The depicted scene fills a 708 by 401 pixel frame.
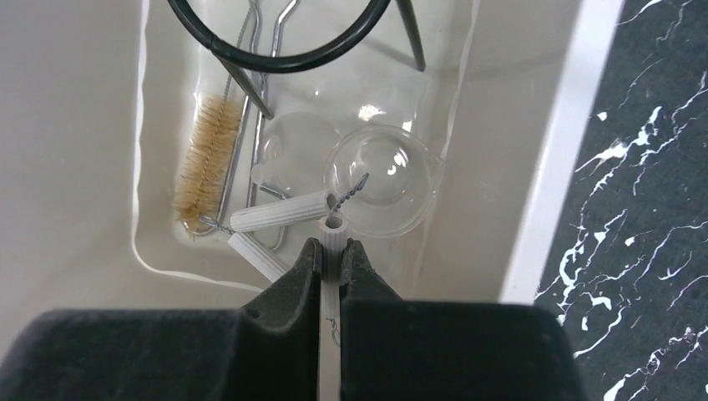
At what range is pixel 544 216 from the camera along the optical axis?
10.8 cm

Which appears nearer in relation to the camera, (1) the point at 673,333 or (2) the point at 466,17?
(2) the point at 466,17

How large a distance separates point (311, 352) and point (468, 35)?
19.4 cm

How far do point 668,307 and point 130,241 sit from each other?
0.372 metres

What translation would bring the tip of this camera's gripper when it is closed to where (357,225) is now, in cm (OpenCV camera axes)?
(1.0, -0.3, 10.1)

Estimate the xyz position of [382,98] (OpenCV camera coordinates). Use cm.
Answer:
(1.9, -7.0, 23.9)

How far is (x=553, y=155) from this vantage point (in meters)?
0.104

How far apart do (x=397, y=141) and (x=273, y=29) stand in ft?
0.357

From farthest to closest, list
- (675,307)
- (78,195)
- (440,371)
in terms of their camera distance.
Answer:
1. (675,307)
2. (78,195)
3. (440,371)

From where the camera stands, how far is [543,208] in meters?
0.108

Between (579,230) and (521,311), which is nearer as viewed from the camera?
(521,311)

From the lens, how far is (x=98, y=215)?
0.638ft

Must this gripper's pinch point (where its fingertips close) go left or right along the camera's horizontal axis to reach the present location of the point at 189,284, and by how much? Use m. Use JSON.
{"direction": "left", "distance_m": 0.098}

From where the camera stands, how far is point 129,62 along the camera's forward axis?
0.643 ft

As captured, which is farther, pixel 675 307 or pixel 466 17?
pixel 675 307

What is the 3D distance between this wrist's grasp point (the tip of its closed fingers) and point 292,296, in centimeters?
6.5

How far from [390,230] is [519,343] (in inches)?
8.45

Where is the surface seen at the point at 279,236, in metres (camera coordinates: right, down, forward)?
(-0.055, 0.023, 0.263)

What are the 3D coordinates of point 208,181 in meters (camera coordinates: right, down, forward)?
(-0.100, -0.015, 0.248)

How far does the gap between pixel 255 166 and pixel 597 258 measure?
251 millimetres

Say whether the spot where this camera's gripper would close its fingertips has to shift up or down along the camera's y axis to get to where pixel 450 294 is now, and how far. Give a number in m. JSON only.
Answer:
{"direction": "down", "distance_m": 0.023}

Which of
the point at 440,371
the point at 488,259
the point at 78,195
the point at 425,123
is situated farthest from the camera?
the point at 425,123

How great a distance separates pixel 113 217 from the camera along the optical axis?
205 mm

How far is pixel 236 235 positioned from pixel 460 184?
111 millimetres

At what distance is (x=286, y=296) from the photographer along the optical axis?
0.086 metres

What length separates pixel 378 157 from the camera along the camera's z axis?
0.242 m

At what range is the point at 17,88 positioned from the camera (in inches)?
5.56
